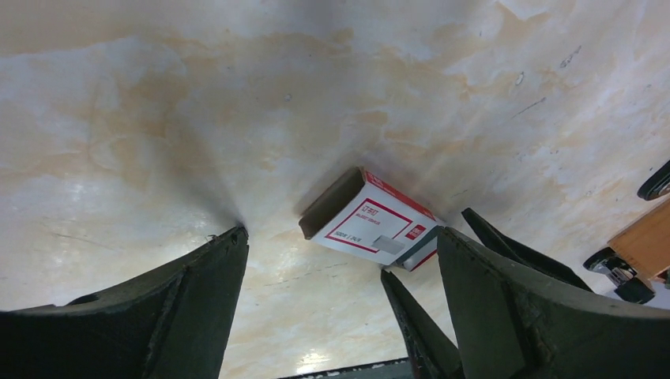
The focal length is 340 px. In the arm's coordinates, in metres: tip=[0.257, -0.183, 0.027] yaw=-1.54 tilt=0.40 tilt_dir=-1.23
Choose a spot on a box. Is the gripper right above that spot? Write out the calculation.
Box: pixel (367, 225)
Where the gripper would land: (338, 229)
Error right in the image ≈ 0.016 m
Error up in the image ≈ -0.004 m
Image right, in the arm's axes = (cos(yaw), sin(yaw)) = (cos(-1.54), sin(-1.54)) = (0.031, -1.000)
Image up, in the arm's axes = (-sin(yaw), cos(yaw)) = (1.000, 0.031)
Move = error right * image right + error up * image up = 0.016 * (0.031, -1.000) + (-0.004) * (1.000, 0.031) = (-0.004, -0.016) m
Goal = tip + move = (0.257, -0.183) + (-0.004, -0.016) = (0.253, -0.199) m
Distance to move = sqrt((-0.004)^2 + (-0.016)^2) = 0.016 m
Lined up (within 0.02 m)? 0.016 < 0.02, so yes
